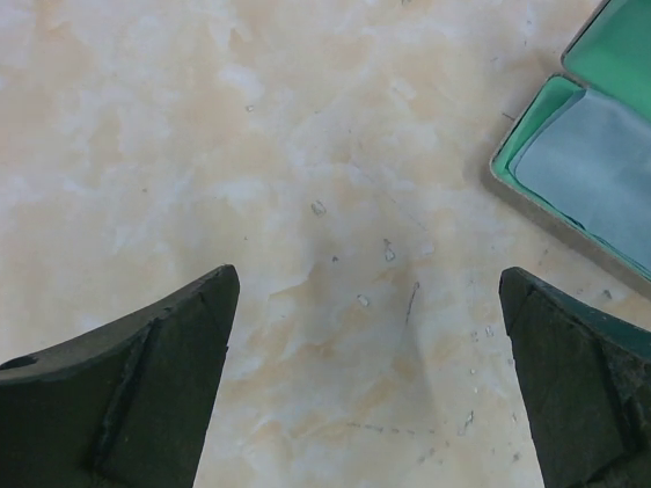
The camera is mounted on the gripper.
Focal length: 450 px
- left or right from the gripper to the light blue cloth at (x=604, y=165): right
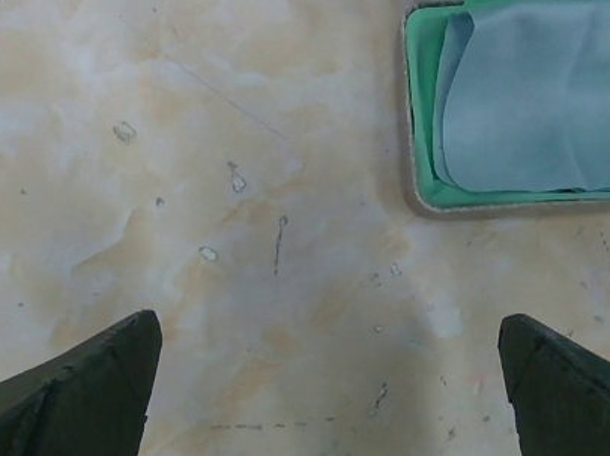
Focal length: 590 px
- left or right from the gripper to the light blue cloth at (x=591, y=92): right
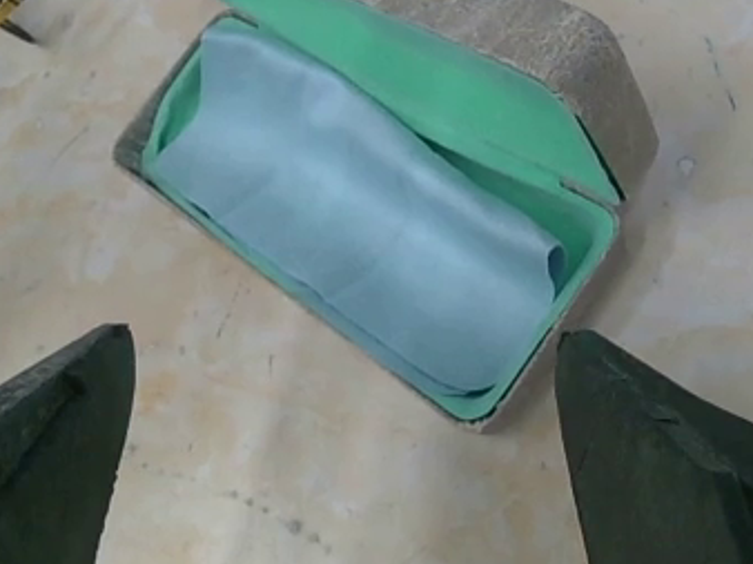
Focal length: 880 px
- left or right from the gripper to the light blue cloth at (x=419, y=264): right
